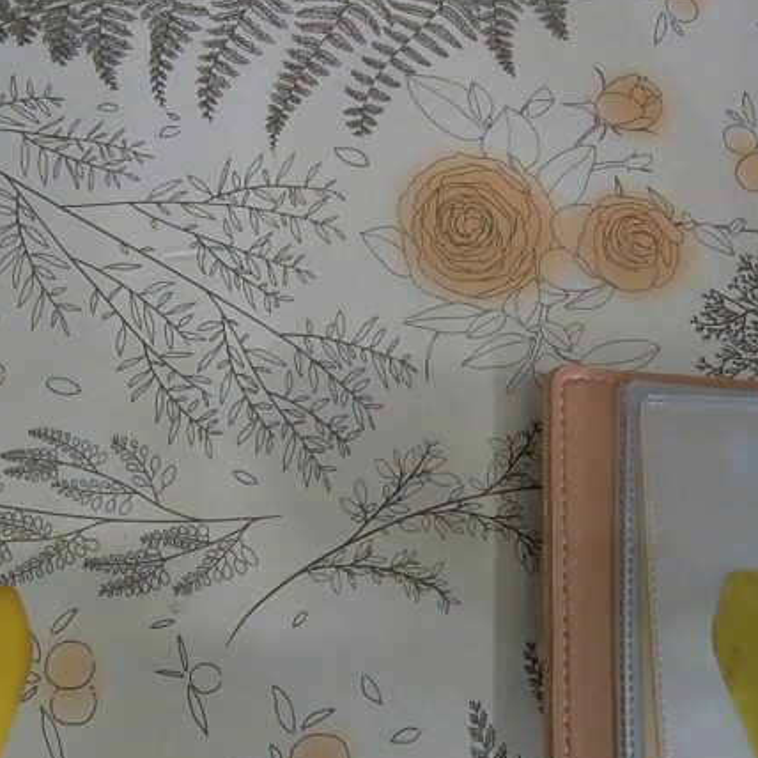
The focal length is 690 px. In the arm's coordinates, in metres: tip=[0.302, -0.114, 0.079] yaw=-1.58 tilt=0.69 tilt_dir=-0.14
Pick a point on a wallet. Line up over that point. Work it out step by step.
Wallet: at (688, 482)
Where the gripper would land: (338, 578)
Gap right in the image: about 0.085 m
Gap up in the image: about 0.021 m
Image right, in the arm's axes = (cos(yaw), sin(yaw)) = (cos(-1.58), sin(-1.58)) = (-0.009, -1.000)
Image up, in the arm's axes = (-sin(yaw), cos(yaw)) = (1.000, -0.009)
Move = gap right * image right + gap up * image up = 0.085 * (-0.009, -1.000) + 0.021 * (1.000, -0.009) = (0.020, -0.085) m
Target = tip + move = (0.302, -0.114) + (0.020, -0.085) = (0.322, -0.199) m
Length of the move = sqrt(0.020^2 + (-0.085)^2) = 0.087 m
Already lined up (within 0.02 m)? 0.087 >= 0.02, so no
